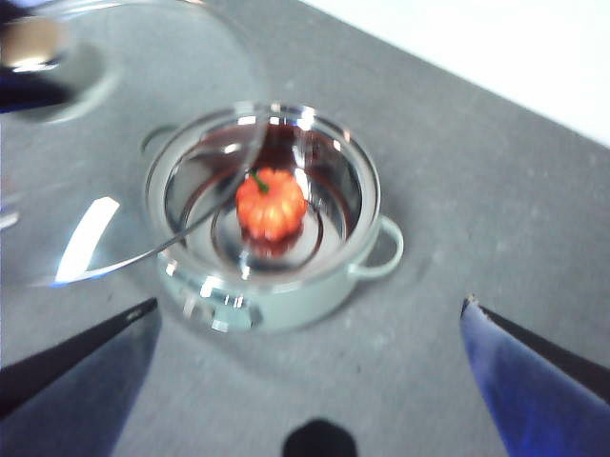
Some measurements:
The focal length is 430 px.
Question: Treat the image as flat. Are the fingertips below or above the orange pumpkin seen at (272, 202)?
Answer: below

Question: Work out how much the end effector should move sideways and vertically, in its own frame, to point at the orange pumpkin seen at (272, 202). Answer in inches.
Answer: 1.7 inches left / 2.6 inches down

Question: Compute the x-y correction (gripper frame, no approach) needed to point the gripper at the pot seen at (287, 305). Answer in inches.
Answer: 0.9 inches left / 5.6 inches down

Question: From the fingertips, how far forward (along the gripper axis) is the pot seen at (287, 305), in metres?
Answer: approximately 0.236 metres

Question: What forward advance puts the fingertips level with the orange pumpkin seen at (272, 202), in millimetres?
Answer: approximately 316 millimetres

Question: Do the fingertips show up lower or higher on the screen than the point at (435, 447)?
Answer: higher

